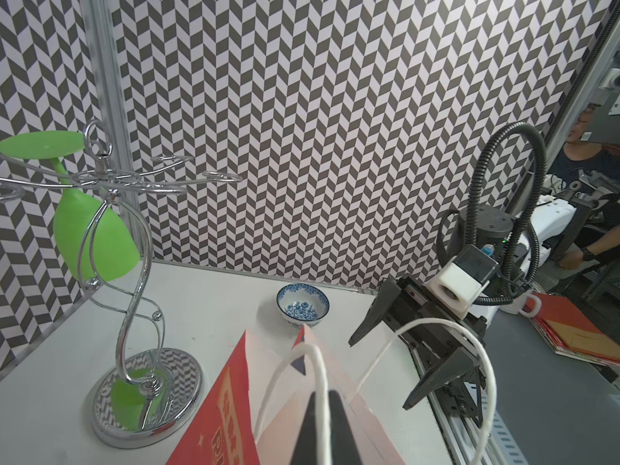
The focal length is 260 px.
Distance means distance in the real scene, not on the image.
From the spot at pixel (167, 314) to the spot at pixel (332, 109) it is 0.55 m.
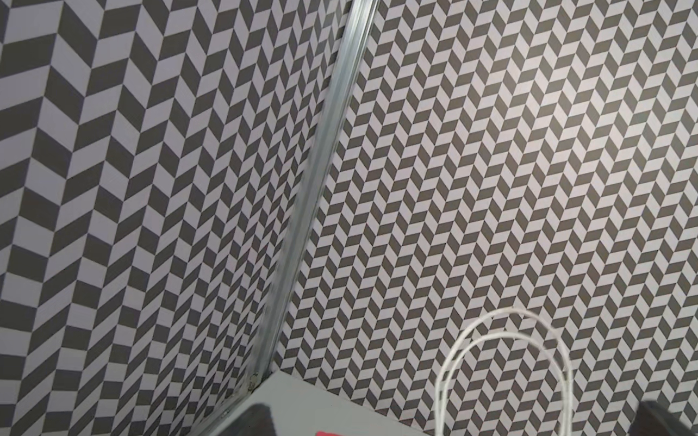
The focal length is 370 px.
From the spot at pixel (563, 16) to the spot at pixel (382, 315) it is 0.58 m.
